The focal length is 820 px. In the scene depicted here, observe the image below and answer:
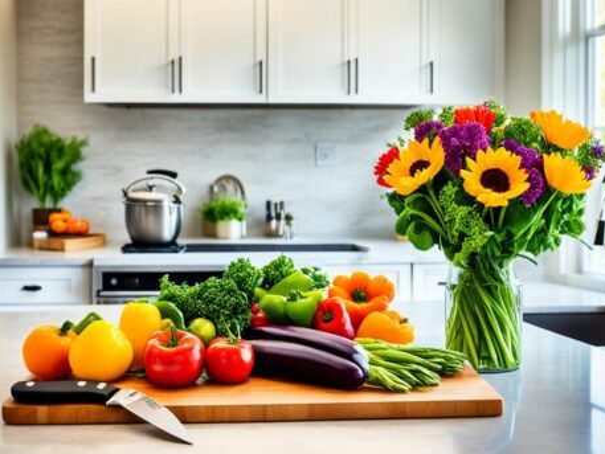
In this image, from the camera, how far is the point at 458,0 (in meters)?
4.15

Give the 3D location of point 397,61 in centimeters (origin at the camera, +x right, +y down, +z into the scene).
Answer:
(48, -83, 409)

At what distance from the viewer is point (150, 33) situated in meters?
4.00

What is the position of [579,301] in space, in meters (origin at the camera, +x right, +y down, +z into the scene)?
(1.00, 0.27, 2.93)

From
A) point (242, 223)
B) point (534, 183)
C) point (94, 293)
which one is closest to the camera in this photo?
point (534, 183)

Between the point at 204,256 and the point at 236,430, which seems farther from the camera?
the point at 204,256

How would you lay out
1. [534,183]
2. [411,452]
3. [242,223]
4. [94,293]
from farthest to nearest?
[242,223] > [94,293] > [534,183] > [411,452]

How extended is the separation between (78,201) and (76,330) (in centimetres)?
317

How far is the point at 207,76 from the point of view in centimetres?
401

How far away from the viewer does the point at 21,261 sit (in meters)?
3.61

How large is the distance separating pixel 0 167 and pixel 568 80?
110 inches

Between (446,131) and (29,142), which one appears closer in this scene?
(446,131)

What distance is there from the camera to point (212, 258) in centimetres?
364

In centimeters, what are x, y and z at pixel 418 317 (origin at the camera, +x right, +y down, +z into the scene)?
(31, 24, 218)

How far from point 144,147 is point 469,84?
1752mm

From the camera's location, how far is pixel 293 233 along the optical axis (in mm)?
4442

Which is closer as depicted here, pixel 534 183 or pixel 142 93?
pixel 534 183

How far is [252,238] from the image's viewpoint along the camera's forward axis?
4.40 m

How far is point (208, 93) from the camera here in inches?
158

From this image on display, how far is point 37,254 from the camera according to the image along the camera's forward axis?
3730 mm

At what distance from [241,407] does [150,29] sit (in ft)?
10.2

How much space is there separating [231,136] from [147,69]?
0.66 m

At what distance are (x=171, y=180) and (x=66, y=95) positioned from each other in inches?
39.7
